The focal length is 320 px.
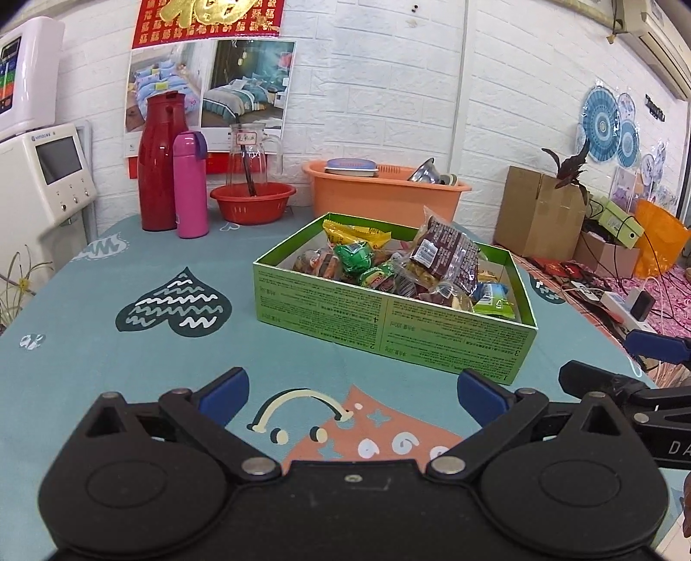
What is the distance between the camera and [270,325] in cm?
33.1

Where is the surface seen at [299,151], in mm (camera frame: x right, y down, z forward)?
(-129, -337, 692)

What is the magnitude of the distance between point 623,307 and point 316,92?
88.7 cm

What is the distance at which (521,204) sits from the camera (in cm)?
79.8

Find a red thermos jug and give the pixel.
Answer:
(162, 156)

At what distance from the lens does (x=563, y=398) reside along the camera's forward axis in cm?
26.2

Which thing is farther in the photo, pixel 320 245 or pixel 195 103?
pixel 195 103

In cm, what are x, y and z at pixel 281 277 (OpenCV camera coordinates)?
(-6.8, -1.7, 29.6)

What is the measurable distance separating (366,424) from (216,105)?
2.264 ft

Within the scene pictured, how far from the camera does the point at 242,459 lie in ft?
0.20

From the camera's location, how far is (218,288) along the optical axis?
0.38m

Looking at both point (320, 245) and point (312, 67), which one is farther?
point (312, 67)

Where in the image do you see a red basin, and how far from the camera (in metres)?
(253, 201), 0.560 metres

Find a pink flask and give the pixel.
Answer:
[190, 186]

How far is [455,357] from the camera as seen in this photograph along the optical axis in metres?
0.28

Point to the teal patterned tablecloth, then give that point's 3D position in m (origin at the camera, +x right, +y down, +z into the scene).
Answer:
(130,367), at (-0.212, 0.068, 0.245)

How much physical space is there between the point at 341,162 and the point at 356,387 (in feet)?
1.59

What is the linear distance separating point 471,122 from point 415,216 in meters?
0.42

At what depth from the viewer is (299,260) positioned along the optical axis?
354 millimetres

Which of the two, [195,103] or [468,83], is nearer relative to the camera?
[195,103]

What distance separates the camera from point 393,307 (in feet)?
0.90

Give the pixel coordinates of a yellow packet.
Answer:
(356, 235)
